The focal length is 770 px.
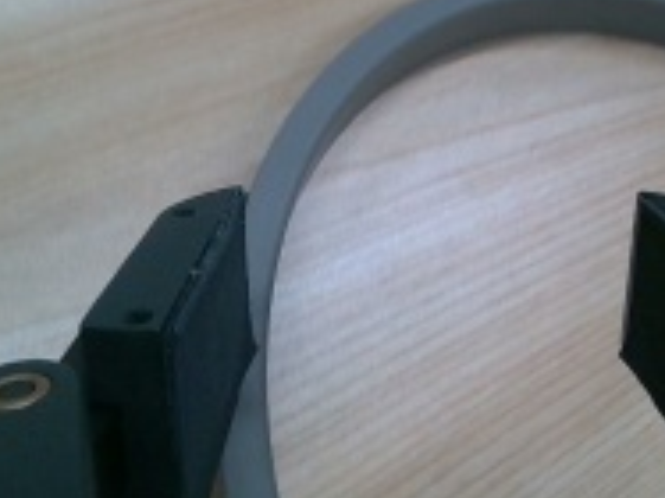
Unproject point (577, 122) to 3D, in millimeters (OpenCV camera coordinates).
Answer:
(59, -30, 181)

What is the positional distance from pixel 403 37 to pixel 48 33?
0.073 metres

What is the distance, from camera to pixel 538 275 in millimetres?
161

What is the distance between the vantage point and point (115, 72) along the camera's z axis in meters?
0.155

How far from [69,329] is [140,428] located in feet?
0.213

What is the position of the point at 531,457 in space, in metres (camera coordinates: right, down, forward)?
(0.037, 0.039, 0.144)

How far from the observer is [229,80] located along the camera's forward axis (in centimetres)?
16.1

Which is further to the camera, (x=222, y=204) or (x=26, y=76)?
(x=26, y=76)

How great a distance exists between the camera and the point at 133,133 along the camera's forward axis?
0.151 metres

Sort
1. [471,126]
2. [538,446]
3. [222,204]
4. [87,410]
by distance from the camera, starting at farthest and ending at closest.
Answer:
[471,126] > [538,446] > [222,204] > [87,410]

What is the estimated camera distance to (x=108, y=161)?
0.147 m

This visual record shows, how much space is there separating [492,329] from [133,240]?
7.1 cm

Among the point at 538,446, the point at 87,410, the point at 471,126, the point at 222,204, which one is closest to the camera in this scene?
the point at 87,410

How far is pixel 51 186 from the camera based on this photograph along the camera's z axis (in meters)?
0.142

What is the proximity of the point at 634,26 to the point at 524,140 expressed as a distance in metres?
0.052

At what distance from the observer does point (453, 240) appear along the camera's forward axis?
159 mm

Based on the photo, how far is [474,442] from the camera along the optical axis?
5.60 inches

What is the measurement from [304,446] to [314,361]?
1.5 cm

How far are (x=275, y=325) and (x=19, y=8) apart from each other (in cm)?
8.2

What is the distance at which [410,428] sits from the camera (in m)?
0.140

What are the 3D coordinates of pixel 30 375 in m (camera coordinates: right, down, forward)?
(-0.027, 0.011, 0.072)

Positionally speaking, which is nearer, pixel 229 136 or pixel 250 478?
pixel 250 478

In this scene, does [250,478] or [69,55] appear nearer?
[250,478]
